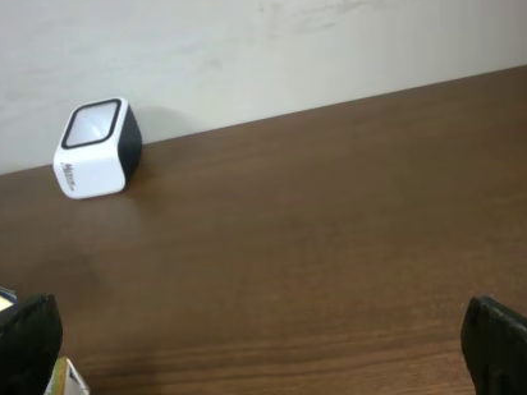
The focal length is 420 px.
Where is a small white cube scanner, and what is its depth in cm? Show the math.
Position in the image: (97, 156)
Endpoints: (54, 156), (141, 140)
Apparent span = sqrt((141 - 54)^2 + (156 - 140)^2) = 88 px
Real span: about 11.6 cm
Depth = focal length * real span / apparent span = 420 * 11.6 / 88 = 55.4 cm
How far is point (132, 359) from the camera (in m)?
0.301
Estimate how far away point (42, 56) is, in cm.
58.8
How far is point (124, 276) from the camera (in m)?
0.386
